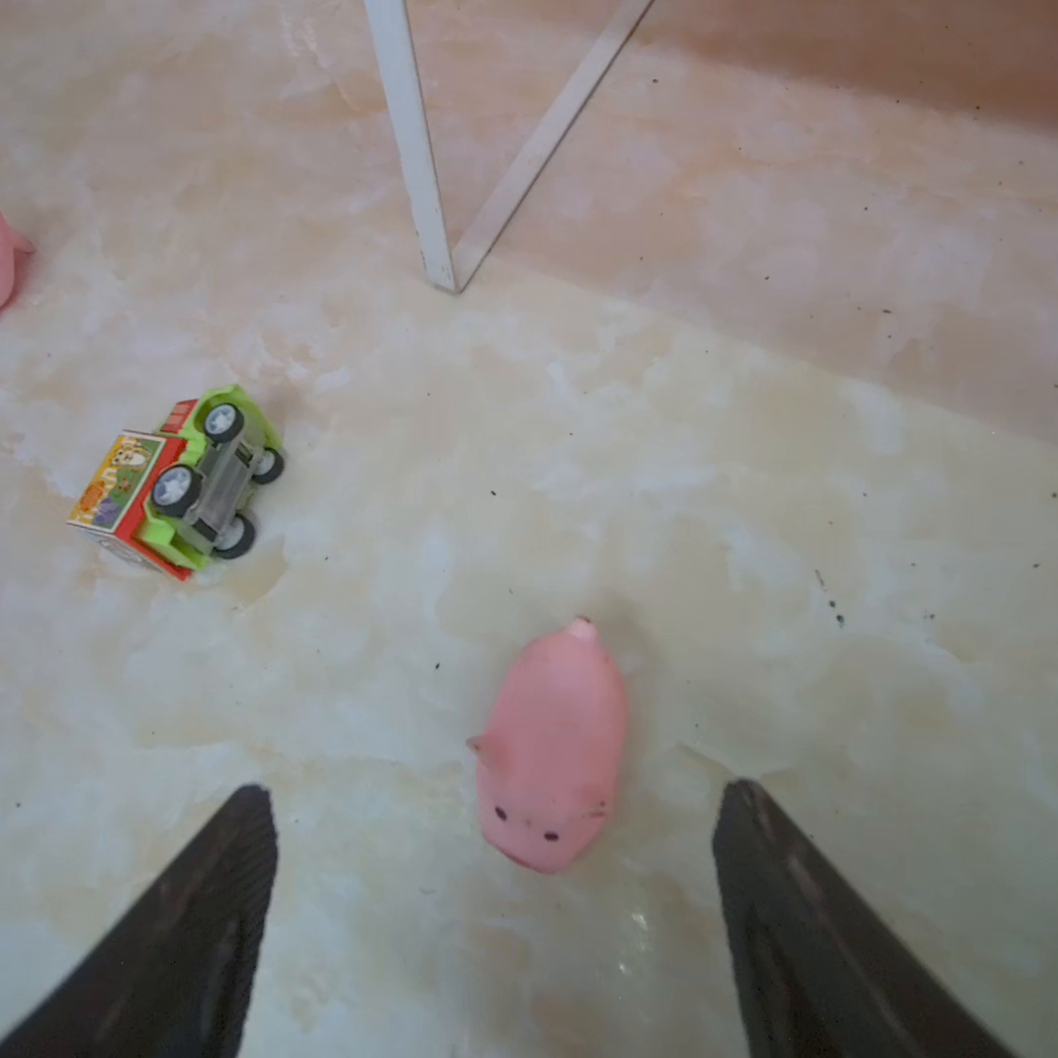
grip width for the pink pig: 3.1 cm
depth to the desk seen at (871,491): 18.8 cm
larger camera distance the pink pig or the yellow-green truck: The yellow-green truck
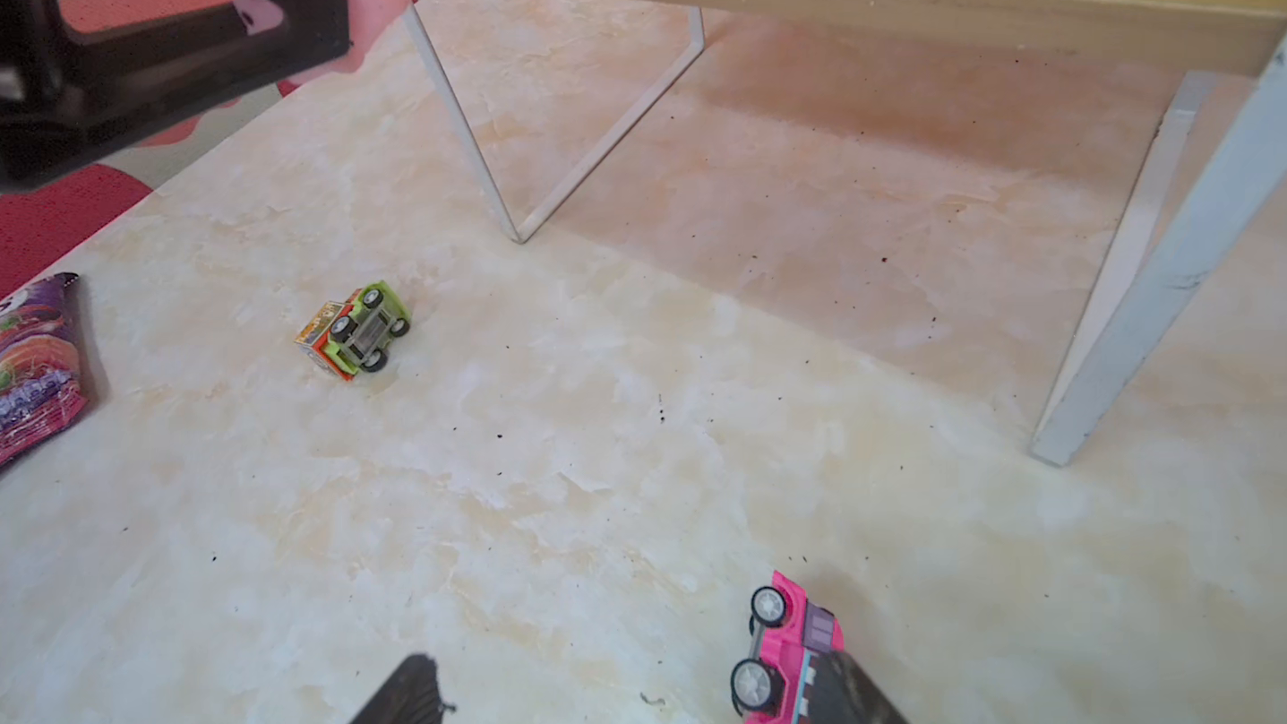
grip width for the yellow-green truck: 5.3 cm
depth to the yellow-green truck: 32.7 cm
